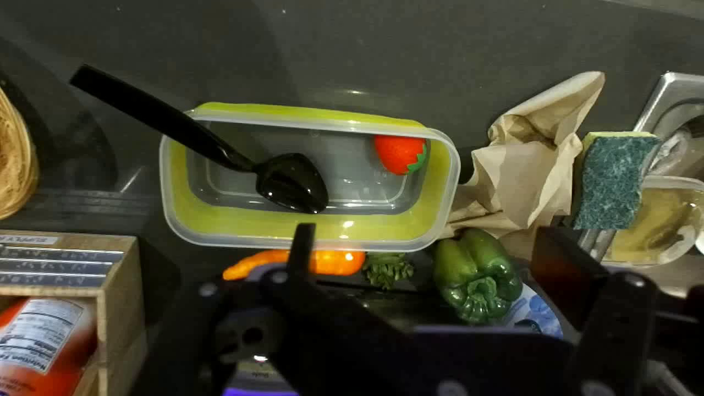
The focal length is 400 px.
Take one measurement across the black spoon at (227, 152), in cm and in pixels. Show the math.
Physical size ≈ 19.1 cm
Edge pixels: (108, 103), (327, 194)
Size in the image = √((327 − 108)² + (194 − 103)²) = 237 px
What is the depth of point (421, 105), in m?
0.379
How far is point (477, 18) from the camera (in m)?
0.351
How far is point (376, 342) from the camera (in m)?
0.080
